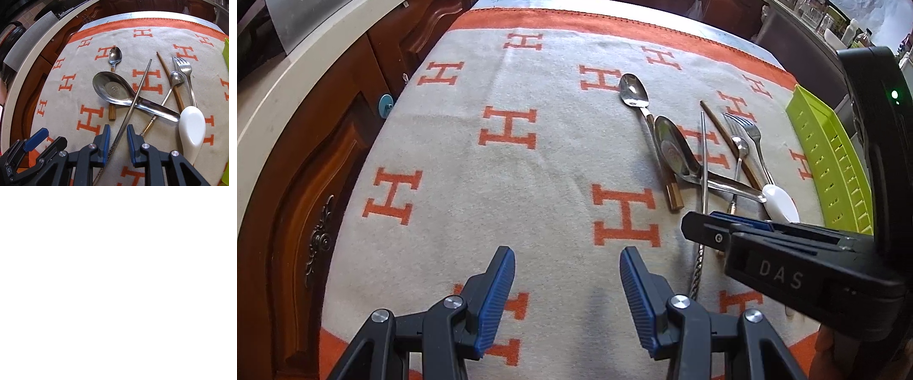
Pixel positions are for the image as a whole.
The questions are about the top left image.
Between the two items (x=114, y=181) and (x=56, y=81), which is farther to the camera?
(x=56, y=81)

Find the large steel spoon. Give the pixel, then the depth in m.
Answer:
(116, 89), 0.140 m

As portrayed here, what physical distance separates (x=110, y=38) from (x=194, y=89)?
0.738 feet

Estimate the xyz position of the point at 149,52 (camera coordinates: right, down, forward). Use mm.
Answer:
(68, -82, 170)

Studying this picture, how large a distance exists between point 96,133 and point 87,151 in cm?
6.7

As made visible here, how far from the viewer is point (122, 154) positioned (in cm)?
11.0

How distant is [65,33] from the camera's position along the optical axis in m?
0.39

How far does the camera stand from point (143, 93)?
0.14 m

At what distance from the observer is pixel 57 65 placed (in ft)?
0.89

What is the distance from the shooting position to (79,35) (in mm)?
321

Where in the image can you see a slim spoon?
(176, 77)

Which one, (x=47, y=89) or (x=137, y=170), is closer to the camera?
(x=137, y=170)

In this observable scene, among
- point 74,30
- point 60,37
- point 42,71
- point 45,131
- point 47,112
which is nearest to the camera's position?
point 45,131

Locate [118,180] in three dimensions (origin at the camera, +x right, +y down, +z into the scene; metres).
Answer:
(0.004, 0.118, 0.093)

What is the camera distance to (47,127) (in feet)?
0.58

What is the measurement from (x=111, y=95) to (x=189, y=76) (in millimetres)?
118

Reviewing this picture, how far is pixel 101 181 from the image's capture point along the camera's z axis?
0.10 meters

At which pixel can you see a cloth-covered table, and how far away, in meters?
(150,23), 0.222 meters

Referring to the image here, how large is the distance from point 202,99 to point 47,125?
0.995 feet

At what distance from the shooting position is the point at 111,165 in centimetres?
10.7
